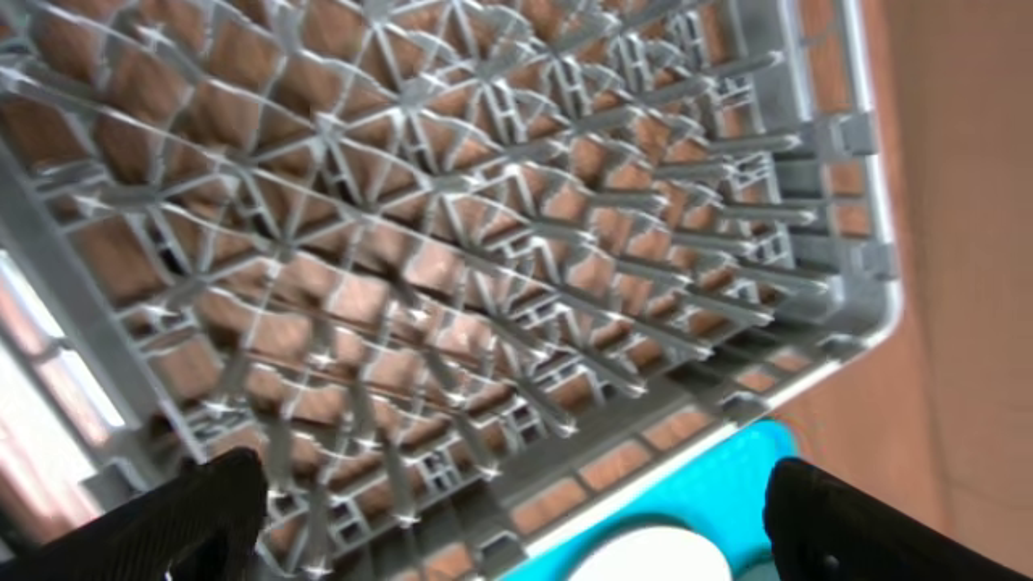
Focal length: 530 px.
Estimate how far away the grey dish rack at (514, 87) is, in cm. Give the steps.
Physical size: about 52.3 cm
Edge pixels: (36, 289), (899, 289)
Apparent size = 899 - 36 = 863 px
Depth = focal length * physical size / apparent size = 530 * 52.3 / 863 = 32.1 cm
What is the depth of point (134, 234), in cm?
29.4
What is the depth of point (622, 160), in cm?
38.2
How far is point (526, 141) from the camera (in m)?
0.356
